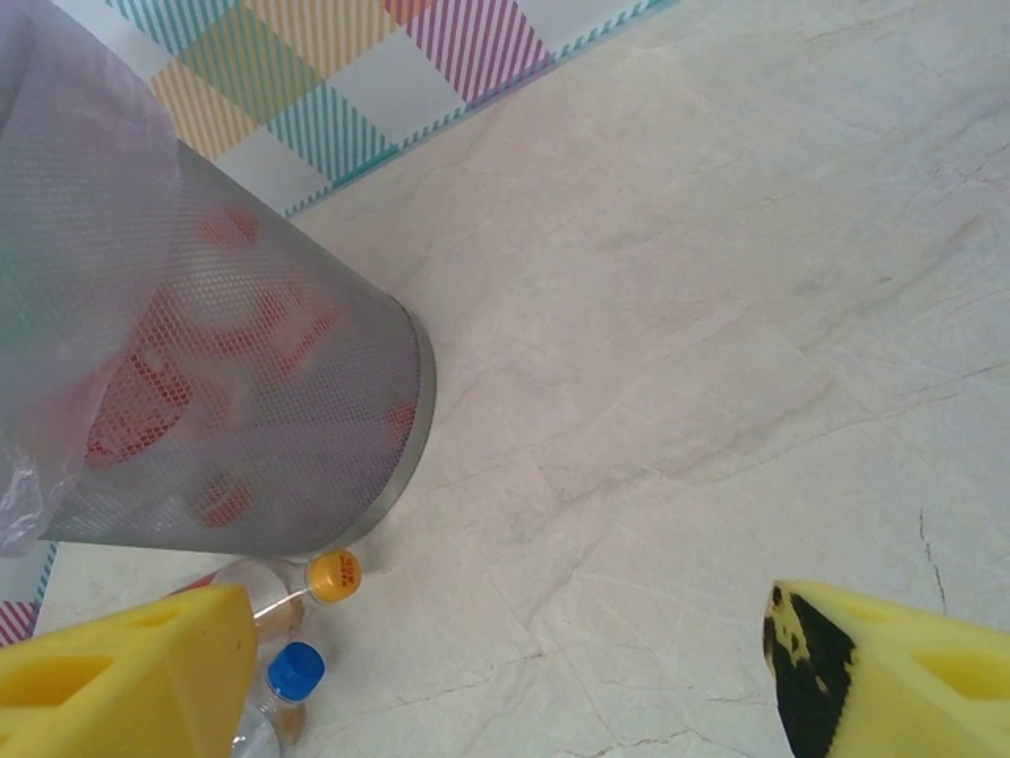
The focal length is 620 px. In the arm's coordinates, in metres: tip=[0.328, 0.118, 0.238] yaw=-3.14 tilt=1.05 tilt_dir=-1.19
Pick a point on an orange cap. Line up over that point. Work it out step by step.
Orange cap: pixel (335, 572)
Where the gripper would land: (796, 666)
Error right in the picture ≈ -0.240 m
Error up in the picture ≈ 0.056 m
Picture right, in the arm's axes = (cos(yaw), sin(yaw)) = (cos(-3.14), sin(-3.14)) = (-1.000, -0.002)
Picture up, in the arm's axes = (-sin(yaw), cos(yaw)) = (0.002, -1.000)
Move = error right × picture right + error up × picture up = -0.240 × (-1.000, -0.002) + 0.056 × (0.002, -1.000) = (0.240, -0.056) m
New position = tip + move = (0.328, 0.118) + (0.240, -0.056) = (0.568, 0.062) m
Distance to move = √(0.240² + (-0.056)²) = 0.246 m
Already lined up (within 0.02 m)? 0.246 ≥ 0.02, so no
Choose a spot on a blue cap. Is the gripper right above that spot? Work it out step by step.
Blue cap: pixel (295, 670)
Where the gripper would land: (796, 666)
Error right in the picture ≈ -0.270 m
Error up in the picture ≈ 0.003 m
Picture right, in the arm's axes = (cos(yaw), sin(yaw)) = (cos(-3.14), sin(-3.14)) = (-1.000, -0.002)
Picture up, in the arm's axes = (-sin(yaw), cos(yaw)) = (0.002, -1.000)
Move = error right × picture right + error up × picture up = -0.270 × (-1.000, -0.002) + 0.003 × (0.002, -1.000) = (0.270, -0.002) m
New position = tip + move = (0.328, 0.118) + (0.270, -0.002) = (0.598, 0.116) m
Distance to move = √(0.270² + (-0.002)²) = 0.270 m
Lined up (within 0.02 m)? 0.270 ≥ 0.02, so no
